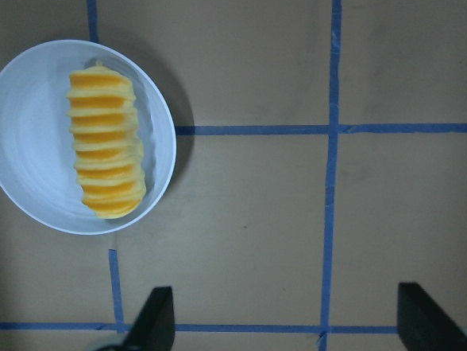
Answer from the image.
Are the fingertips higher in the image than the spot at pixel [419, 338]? Yes.
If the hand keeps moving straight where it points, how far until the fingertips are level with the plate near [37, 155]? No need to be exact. Along where the gripper points, the separation between its tips and the plate is 25 cm.
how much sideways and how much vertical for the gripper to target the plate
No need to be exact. Along its own axes, the gripper should go toward the plate by 25 cm left and 4 cm up.
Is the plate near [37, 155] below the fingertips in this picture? No.
